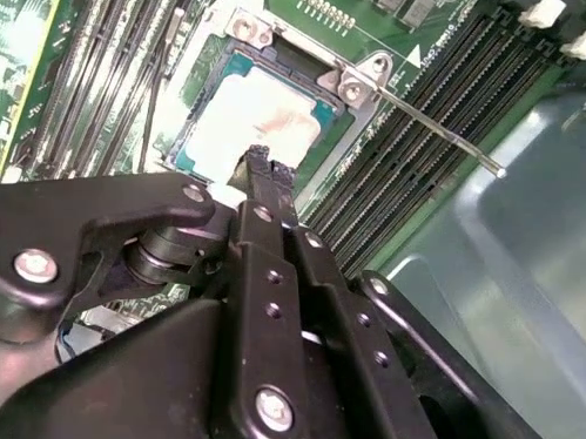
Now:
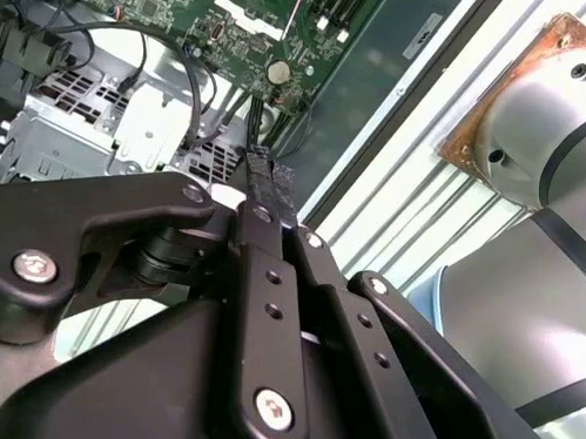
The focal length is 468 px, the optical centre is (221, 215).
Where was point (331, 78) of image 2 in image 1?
hidden
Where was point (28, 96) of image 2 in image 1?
out of view
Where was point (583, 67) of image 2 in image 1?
out of view
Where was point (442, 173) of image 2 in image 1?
hidden
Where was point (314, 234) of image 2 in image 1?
moved
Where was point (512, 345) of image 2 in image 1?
out of view
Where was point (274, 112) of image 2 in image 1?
hidden
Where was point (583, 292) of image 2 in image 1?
out of view
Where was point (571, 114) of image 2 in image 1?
out of view
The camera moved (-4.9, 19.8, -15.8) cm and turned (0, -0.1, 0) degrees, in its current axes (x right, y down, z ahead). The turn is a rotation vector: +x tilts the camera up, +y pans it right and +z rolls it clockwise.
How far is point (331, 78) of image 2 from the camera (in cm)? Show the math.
Same point in image 1: hidden, so can't triangulate
Depth ~ 40.9 cm
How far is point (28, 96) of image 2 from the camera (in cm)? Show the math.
Same point in image 1: out of view, so can't triangulate
Depth ~ 35.3 cm
